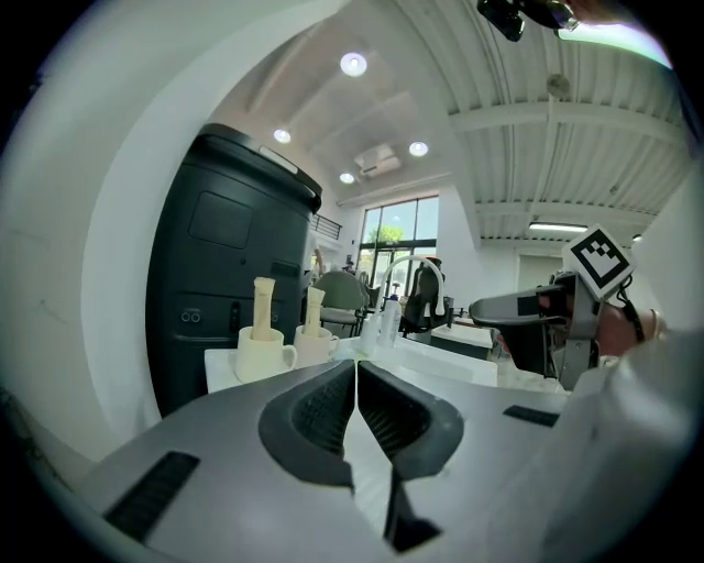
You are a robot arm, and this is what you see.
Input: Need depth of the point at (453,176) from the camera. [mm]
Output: ~1870mm
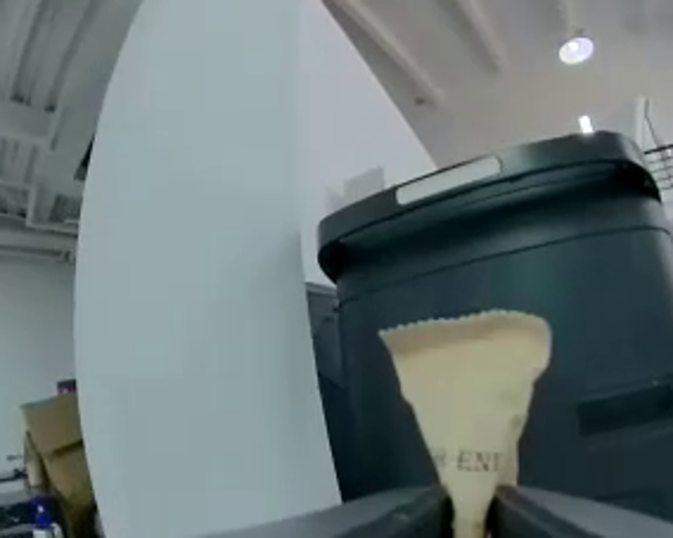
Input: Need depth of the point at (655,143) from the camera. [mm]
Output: ~3879mm
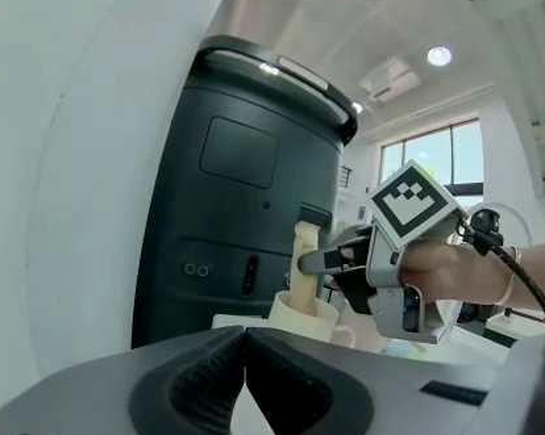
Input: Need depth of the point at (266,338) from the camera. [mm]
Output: ~90mm
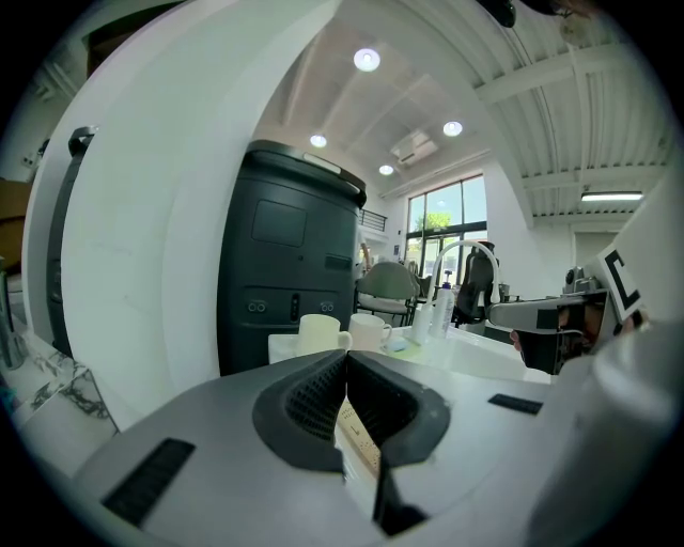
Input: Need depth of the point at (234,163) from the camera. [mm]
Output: ~282mm
